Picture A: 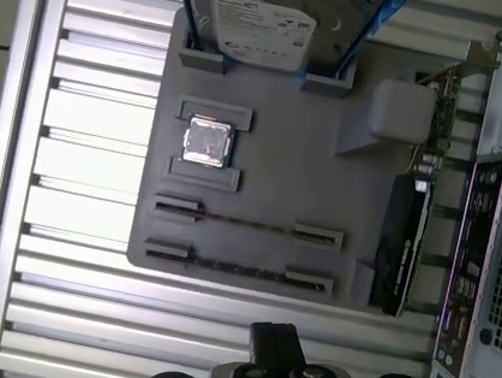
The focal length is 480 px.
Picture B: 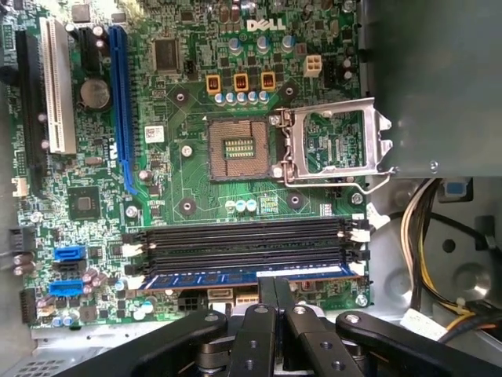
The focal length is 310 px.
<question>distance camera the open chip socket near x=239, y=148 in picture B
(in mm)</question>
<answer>214 mm</answer>
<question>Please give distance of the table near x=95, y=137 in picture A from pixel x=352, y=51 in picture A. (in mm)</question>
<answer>209 mm</answer>
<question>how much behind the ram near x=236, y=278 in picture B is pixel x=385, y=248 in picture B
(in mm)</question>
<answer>32 mm</answer>
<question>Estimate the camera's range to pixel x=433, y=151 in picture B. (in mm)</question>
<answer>149 mm</answer>
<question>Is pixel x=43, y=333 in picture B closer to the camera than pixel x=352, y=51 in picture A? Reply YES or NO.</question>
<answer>YES</answer>
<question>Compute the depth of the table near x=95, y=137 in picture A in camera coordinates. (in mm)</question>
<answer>376 mm</answer>
